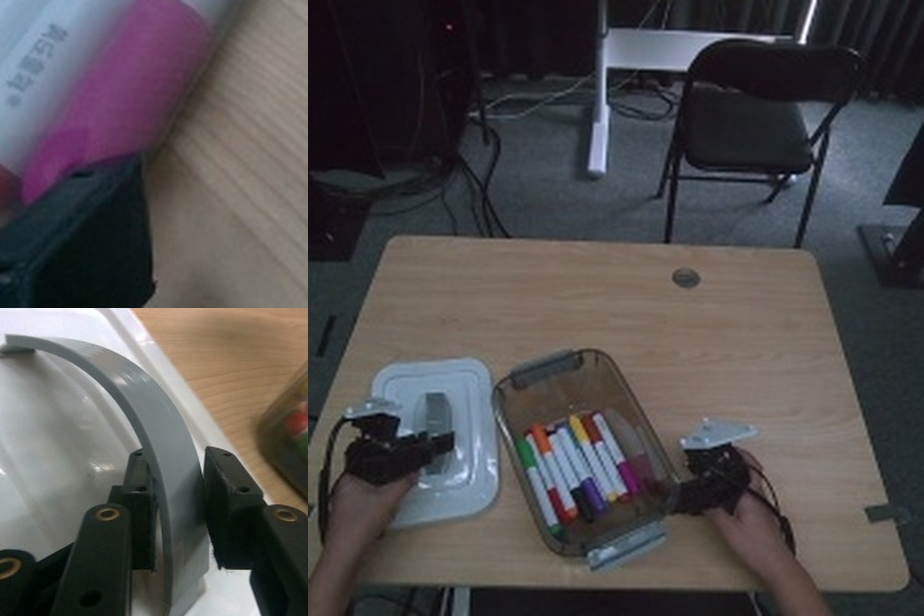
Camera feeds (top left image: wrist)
| depth of the pink-capped marker at pixel (x=140, y=79) | 12 cm. |
| depth to the surface at (x=123, y=165) | 9 cm. |
| the surface at (x=90, y=287) depth | 8 cm. |
